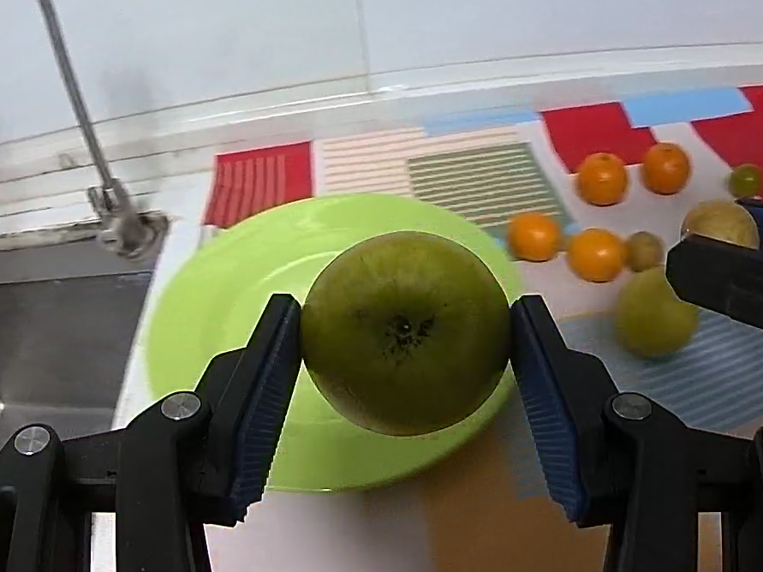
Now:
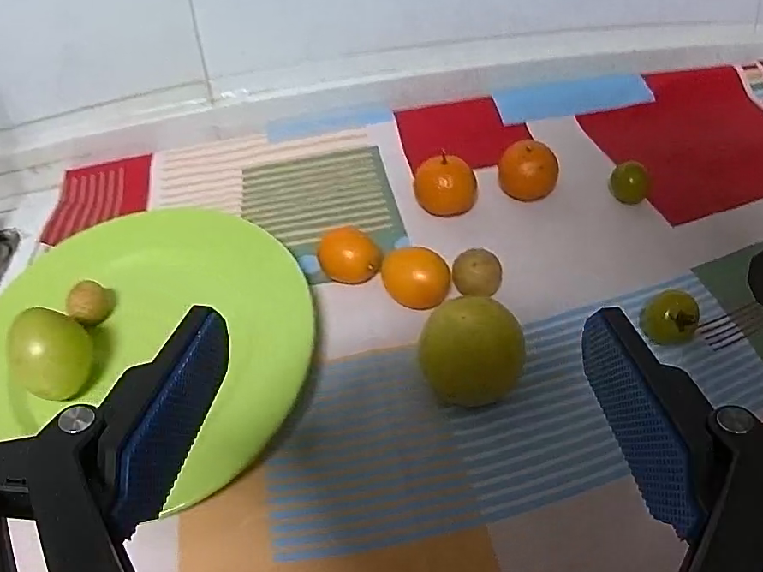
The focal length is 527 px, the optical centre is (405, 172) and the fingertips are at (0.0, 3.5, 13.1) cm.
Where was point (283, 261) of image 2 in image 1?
[477, 241]
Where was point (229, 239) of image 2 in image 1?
[424, 220]
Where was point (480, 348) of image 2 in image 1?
[673, 310]
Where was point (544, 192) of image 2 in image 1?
[678, 187]
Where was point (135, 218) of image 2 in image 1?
[316, 201]
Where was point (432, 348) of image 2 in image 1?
[630, 311]
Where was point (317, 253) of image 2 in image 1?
[506, 234]
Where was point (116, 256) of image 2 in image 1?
[318, 235]
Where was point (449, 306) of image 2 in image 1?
[633, 278]
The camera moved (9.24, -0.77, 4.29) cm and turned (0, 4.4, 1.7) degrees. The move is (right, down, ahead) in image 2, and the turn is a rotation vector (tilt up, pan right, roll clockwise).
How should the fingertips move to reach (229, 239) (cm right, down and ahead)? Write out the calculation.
In image 1: (424, 220)
Lens distortion: small
Without the rotation = (424, 220) rotated by (0, -4.4, -1.7) degrees = (385, 220)
Shift in x = 385 - 229 = 156 px
Pixels from centre = 385 - 405 = -20 px
Depth = (focal length * move right - pixels from centre * move ahead) / shift = (527 * 9.24 - (-20) * 4.29) / 156 = (4869.48 - (-85.8)) / 156 = 4955.28 / 156 = 31.8 cm
Right of the camera ~ -11.1 cm
Down from the camera ~ 4.2 cm
From the fingertips = (right, down, depth) - fingertips = (-11.1, 4.2, 31.8) - (0.0, 3.5, 13.1) = (-11.1, 0.7, 18.7) cm
If I closed now, would that point be between the fingertips? no
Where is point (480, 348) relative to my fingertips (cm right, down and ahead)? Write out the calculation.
In image 1: (673, 310)
Lens distortion: too large to triangulate
Depth ~ 20.8 cm
Right of the camera ~ 3.1 cm
Down from the camera ~ 7.3 cm
From the fingertips = (right, down, depth) - fingertips = (3.1, 7.3, 20.8) - (0.0, 3.5, 13.1) = (3.1, 3.8, 7.7) cm
If I closed now, would that point be between the fingertips? no
